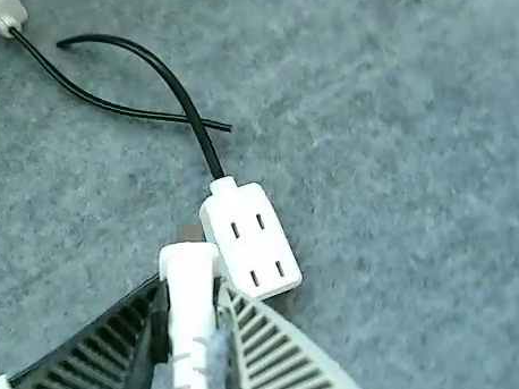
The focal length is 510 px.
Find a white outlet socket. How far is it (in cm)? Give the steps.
Pixel: (249, 237)
Endpoints: (220, 179), (272, 296)
Size in pixels = √((272 - 220)² + (296 - 179)²) = 128 px
Actual size ≈ 5.9 cm
Distance = focal length × actual size / size in pixels = 510 × 5.9 / 128 = 23.5 cm
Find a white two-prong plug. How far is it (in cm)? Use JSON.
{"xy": [188, 344], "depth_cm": 12.4}
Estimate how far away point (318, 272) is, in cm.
24.0
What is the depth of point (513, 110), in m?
0.231
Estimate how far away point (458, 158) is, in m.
0.233
